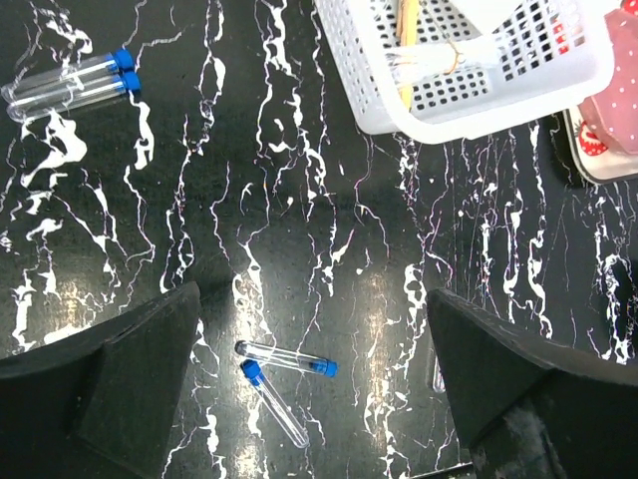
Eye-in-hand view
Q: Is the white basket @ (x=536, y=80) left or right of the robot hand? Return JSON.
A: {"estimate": "right"}
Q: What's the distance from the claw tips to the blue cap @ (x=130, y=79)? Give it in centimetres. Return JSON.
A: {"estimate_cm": 24.4}
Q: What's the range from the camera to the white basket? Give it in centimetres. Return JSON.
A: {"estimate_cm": 40.7}
